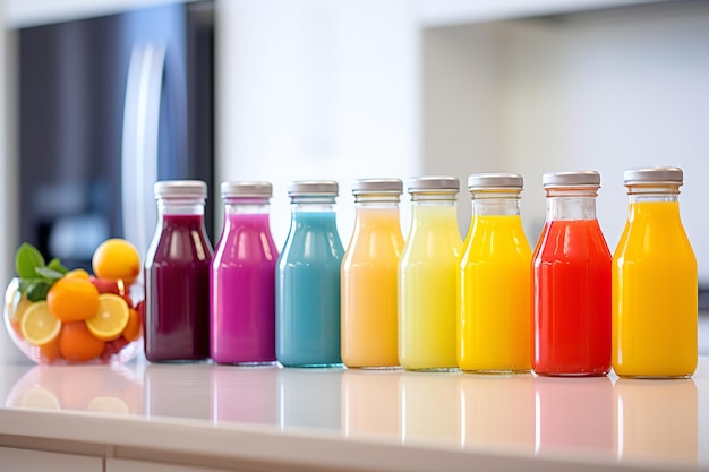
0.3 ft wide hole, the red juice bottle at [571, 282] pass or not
yes
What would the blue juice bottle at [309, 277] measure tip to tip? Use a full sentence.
From one end to the other, the blue juice bottle at [309, 277] is roughly 0.5 ft.
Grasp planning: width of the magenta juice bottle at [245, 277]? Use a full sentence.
The breadth of the magenta juice bottle at [245, 277] is about 0.2 ft.
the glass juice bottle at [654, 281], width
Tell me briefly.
The glass juice bottle at [654, 281] measures 0.2 ft across.
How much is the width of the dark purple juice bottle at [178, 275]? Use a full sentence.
The width of the dark purple juice bottle at [178, 275] is 0.2 ft.
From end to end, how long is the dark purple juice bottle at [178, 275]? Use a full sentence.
The estimate for the length of the dark purple juice bottle at [178, 275] is 0.5 ft.
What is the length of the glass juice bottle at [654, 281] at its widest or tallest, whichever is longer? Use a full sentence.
Tip to tip, the glass juice bottle at [654, 281] measures about 0.5 ft.
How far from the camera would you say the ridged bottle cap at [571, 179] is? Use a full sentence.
The picture puts the ridged bottle cap at [571, 179] at a depth of 4.3 ft.
